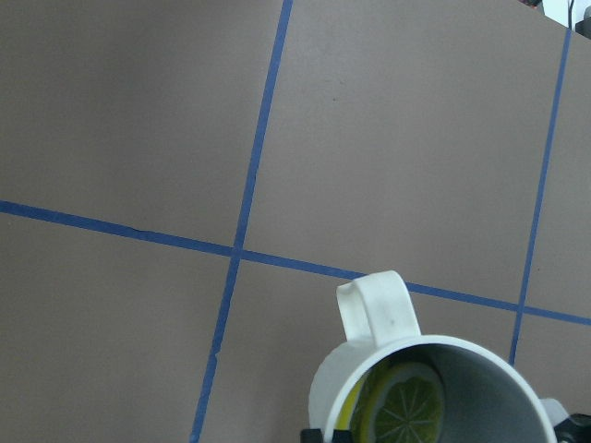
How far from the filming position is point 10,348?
1.198 ft

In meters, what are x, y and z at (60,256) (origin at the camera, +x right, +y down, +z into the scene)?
(-0.208, 0.028, 0.379)

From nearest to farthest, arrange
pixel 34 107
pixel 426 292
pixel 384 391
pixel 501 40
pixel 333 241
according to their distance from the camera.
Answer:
pixel 384 391, pixel 34 107, pixel 333 241, pixel 426 292, pixel 501 40

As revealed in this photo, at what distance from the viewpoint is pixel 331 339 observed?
0.47 m

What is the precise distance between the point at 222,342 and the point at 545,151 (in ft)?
1.62

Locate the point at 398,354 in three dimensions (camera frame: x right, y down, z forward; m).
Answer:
(0.050, 0.064, 0.210)

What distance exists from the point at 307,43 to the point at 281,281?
0.836 ft

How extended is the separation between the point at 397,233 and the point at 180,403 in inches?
11.61

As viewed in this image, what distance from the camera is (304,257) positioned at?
46.1cm

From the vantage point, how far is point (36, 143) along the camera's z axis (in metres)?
0.37

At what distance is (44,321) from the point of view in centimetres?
37.4

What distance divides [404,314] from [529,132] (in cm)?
50.0

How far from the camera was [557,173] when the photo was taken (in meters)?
0.59

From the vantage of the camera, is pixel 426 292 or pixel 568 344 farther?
pixel 568 344

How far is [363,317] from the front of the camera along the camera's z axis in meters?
0.19

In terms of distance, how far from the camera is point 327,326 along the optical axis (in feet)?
1.54

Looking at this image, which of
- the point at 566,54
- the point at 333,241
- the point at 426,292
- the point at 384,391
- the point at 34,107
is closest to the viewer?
the point at 384,391

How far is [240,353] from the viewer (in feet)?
1.43

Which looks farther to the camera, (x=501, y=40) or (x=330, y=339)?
(x=501, y=40)

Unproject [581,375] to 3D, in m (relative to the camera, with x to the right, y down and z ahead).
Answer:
(0.410, 0.217, 0.613)

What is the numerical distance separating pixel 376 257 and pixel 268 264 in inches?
5.09

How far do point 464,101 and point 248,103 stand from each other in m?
0.28

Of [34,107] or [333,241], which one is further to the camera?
[333,241]
